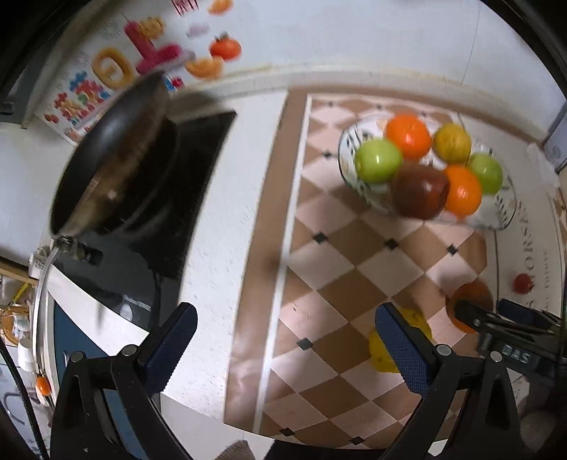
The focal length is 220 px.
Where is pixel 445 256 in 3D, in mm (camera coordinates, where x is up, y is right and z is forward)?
(-19, 187, 203)

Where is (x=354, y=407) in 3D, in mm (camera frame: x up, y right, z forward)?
(-183, 75, 175)

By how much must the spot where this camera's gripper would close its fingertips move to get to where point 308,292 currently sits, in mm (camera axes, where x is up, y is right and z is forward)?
(-22, 25, 97)

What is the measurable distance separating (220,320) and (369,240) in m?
0.196

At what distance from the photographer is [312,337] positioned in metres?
0.212

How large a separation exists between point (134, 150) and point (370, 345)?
314mm

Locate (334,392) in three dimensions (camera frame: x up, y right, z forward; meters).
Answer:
(-0.163, 0.052, 0.187)

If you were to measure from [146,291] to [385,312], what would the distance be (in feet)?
1.017

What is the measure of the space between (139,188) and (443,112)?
50.4cm

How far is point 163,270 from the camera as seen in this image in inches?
10.66

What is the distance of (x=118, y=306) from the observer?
0.273m

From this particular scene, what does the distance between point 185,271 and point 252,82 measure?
0.361 metres

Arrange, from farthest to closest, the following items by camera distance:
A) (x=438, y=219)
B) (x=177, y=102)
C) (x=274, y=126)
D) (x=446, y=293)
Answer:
(x=177, y=102), (x=274, y=126), (x=438, y=219), (x=446, y=293)

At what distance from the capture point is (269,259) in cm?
24.7

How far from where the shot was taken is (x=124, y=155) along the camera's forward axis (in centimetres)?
17.2

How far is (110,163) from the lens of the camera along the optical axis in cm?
15.8

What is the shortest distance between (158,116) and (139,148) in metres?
0.051

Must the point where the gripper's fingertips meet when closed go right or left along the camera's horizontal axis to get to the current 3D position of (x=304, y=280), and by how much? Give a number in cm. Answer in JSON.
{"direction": "right", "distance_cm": 2.1}

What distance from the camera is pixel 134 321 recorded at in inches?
10.16

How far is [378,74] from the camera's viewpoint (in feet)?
0.893

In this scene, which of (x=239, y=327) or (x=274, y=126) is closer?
(x=239, y=327)

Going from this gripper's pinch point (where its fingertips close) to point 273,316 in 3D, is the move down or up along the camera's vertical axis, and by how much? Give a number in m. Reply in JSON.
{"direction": "down", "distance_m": 0.048}

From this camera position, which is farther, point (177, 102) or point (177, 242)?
point (177, 102)

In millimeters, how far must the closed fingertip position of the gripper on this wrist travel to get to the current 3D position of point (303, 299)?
102

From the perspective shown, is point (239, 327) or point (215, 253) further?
point (215, 253)

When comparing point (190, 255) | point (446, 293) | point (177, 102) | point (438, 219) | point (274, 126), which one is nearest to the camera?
point (446, 293)

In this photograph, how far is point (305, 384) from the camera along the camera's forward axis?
7.72 inches
